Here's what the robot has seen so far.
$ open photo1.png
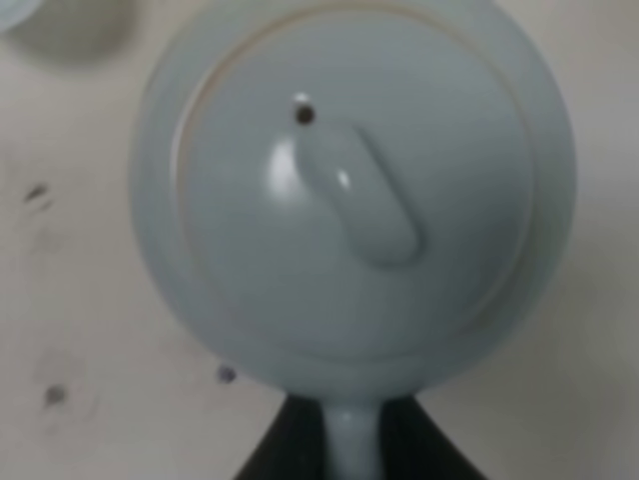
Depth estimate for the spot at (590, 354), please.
316 millimetres
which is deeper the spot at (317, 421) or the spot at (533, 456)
the spot at (533, 456)
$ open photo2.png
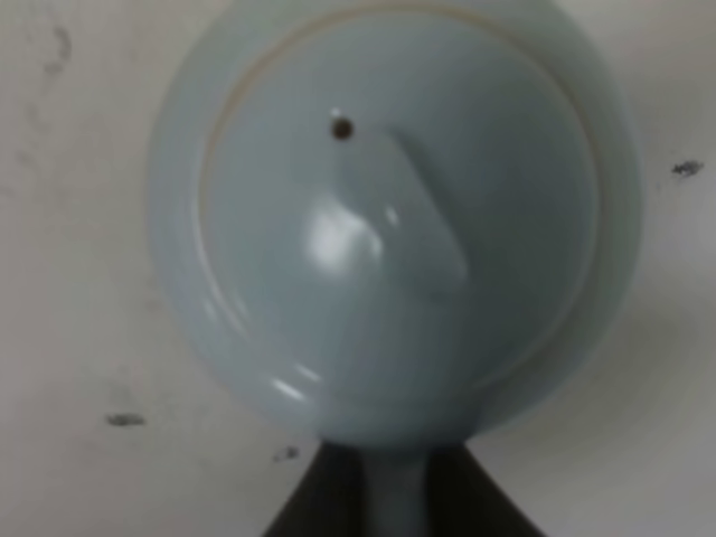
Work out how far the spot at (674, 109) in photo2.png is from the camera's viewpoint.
211 millimetres
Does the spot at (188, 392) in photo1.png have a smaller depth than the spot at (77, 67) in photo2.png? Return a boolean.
false
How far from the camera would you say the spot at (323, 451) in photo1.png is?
102 millimetres
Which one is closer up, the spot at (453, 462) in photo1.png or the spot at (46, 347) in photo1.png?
the spot at (453, 462) in photo1.png
